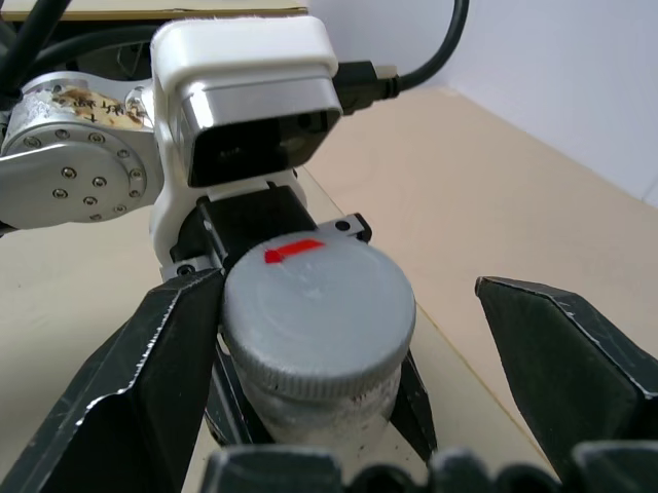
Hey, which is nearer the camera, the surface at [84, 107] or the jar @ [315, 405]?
jar @ [315, 405]

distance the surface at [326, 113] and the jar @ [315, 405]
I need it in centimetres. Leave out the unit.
7.2

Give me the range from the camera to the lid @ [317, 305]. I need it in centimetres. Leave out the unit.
9.6

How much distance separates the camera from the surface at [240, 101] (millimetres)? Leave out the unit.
96

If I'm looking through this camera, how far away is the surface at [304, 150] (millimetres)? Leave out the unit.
130

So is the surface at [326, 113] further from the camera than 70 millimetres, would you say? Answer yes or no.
Yes

